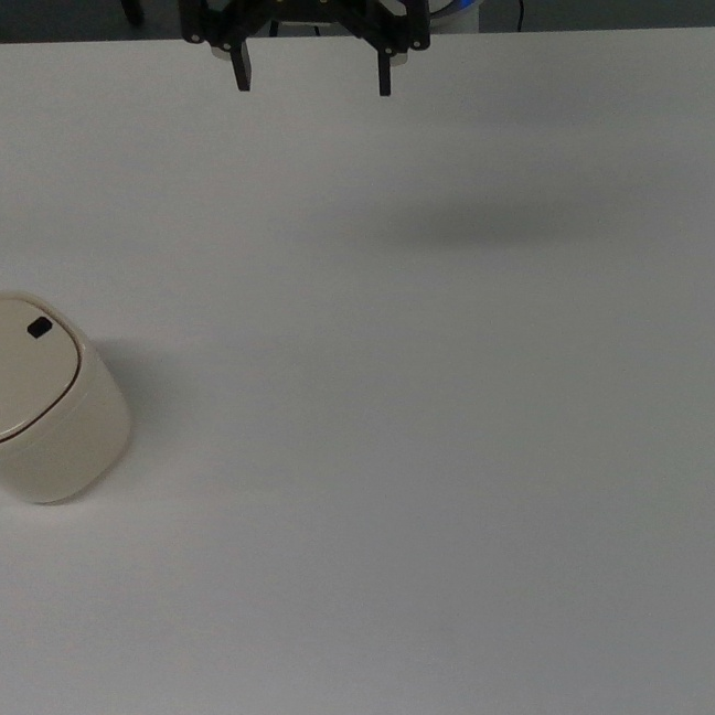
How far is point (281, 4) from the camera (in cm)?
57.9
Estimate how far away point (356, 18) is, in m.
0.593
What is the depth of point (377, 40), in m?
0.615
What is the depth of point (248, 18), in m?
0.590
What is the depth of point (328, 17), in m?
0.599
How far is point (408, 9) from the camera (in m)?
0.593
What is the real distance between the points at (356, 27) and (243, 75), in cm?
9.3
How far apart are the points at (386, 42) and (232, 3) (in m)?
0.098
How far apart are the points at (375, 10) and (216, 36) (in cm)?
10.1
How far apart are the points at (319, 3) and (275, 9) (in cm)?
2.7
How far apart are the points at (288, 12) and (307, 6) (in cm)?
1.3
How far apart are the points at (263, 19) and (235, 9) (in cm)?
2.6
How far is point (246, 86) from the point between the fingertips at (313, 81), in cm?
4.5
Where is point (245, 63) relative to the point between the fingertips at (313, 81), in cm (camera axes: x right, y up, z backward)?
-4.2, 0.6, 1.8
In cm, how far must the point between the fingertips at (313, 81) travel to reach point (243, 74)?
4.7
